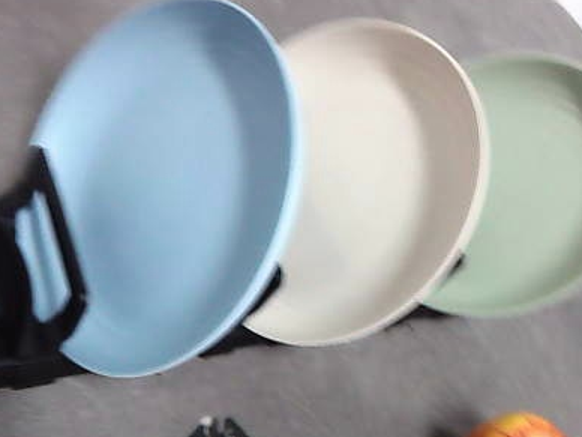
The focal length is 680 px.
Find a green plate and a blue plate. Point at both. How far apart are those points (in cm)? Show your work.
Green plate: at (569, 144), depth: about 49.9 cm
Blue plate: at (168, 137), depth: about 38.6 cm
Gap across the image: about 28.4 cm
Depth gap = 49.9 - 38.6 = 11.3 cm
Straight-line distance = sqrt(gap across the image^2 + depth gap^2) = sqrt(28.4^2 + 11.3^2) = 30.6 cm
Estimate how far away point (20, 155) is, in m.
0.477
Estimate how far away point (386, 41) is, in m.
0.411
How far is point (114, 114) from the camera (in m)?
0.412
